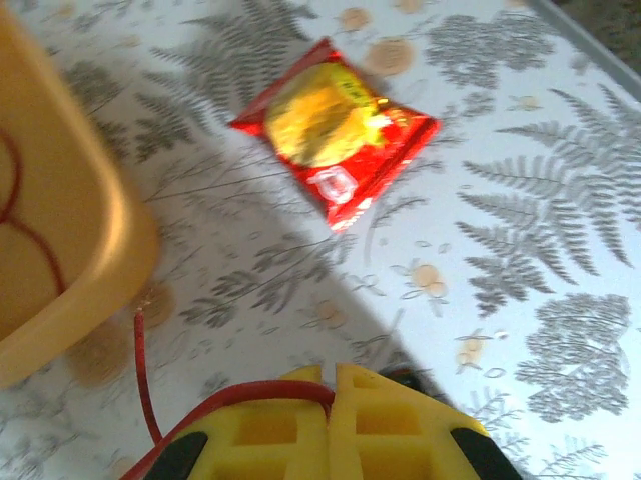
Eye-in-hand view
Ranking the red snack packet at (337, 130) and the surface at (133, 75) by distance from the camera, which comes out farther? The surface at (133, 75) is farther.
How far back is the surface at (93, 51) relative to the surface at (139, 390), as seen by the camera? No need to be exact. Approximately 7 centimetres.
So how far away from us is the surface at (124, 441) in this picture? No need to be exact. It's roughly 21 centimetres from the lens.
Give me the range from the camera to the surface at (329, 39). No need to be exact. 24 centimetres, roughly.
